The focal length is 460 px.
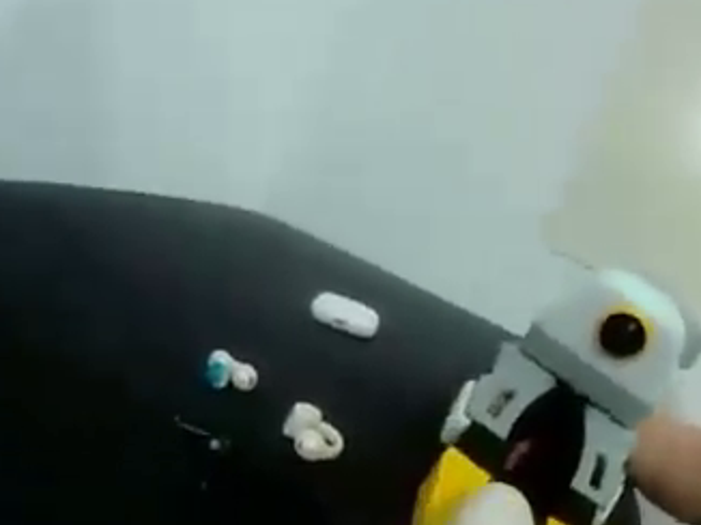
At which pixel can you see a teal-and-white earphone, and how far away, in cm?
(229, 373), 22.3 cm

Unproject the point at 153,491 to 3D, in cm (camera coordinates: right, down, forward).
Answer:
(-7.4, 7.3, 13.3)

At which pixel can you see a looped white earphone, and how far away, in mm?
[310, 431], 192 mm

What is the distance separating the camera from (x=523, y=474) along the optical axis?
19.3 centimetres

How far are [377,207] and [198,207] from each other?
293mm

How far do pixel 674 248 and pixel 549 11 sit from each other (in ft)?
1.435

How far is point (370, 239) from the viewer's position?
768 millimetres

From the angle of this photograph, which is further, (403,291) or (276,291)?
(403,291)

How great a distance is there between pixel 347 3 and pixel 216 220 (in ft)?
1.451

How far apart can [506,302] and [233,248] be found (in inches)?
16.21

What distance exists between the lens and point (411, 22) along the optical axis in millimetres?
726

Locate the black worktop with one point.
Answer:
(18, 508)

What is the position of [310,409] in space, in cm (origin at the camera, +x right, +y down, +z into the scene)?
(-2.0, 6.6, 20.0)

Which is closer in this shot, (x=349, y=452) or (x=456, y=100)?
(x=349, y=452)

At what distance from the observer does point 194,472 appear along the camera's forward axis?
151mm

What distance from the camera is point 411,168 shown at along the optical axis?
0.732 meters

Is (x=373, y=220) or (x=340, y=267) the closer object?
(x=340, y=267)

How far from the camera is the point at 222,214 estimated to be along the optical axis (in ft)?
2.292

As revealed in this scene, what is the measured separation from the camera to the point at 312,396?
244mm

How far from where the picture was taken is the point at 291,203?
0.841 m
